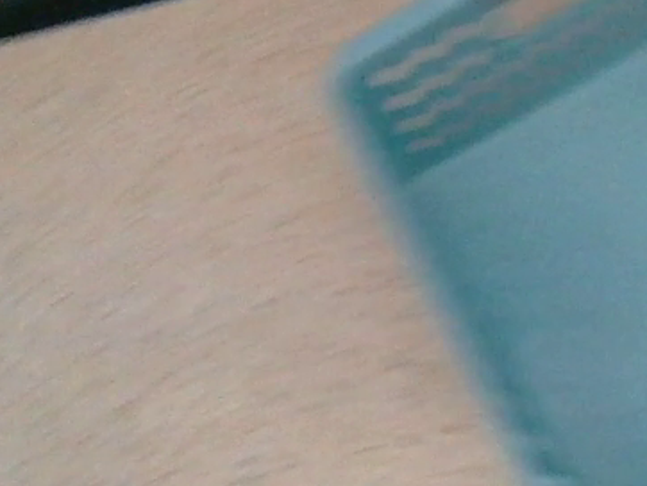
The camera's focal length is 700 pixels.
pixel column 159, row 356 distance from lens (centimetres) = 33.2
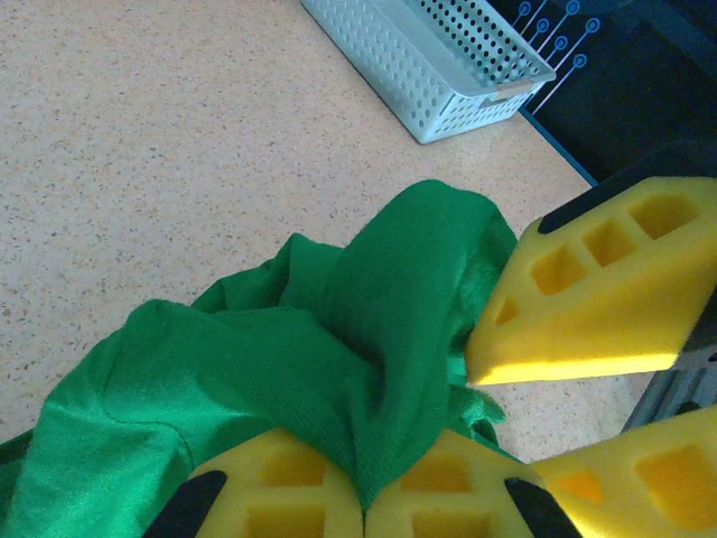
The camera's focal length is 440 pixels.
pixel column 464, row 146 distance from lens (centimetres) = 54.2
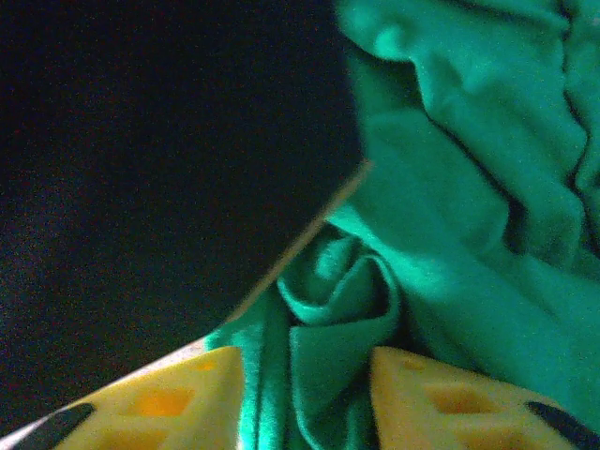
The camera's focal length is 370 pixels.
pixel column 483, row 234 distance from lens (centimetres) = 13.4
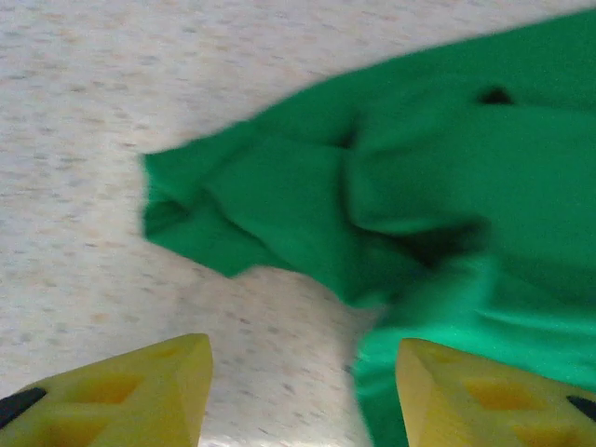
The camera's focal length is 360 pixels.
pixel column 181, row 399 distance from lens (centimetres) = 7.4
